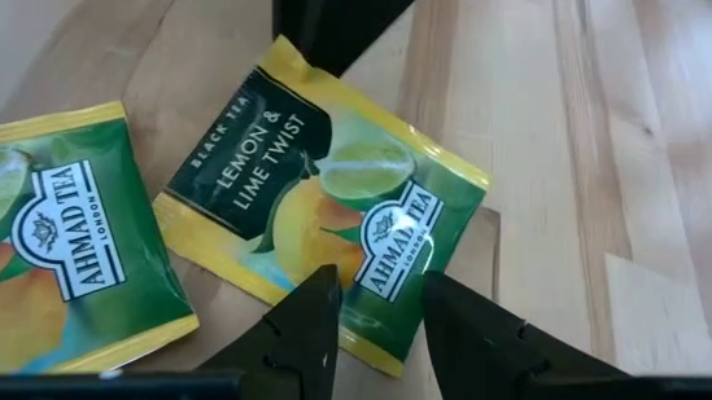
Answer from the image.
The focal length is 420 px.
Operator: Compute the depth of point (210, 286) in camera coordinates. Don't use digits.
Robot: Ninety-five millimetres
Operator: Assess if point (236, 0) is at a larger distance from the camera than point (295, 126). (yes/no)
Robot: Yes
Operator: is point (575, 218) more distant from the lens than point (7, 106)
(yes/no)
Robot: Yes
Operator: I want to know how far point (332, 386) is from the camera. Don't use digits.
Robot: Ninety-four millimetres
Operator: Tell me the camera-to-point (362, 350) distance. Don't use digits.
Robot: One hundred millimetres
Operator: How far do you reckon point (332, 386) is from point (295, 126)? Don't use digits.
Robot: Sixty-six millimetres
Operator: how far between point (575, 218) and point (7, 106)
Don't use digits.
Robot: One hundred sixty-seven millimetres
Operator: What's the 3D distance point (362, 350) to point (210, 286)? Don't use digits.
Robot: Thirty-nine millimetres
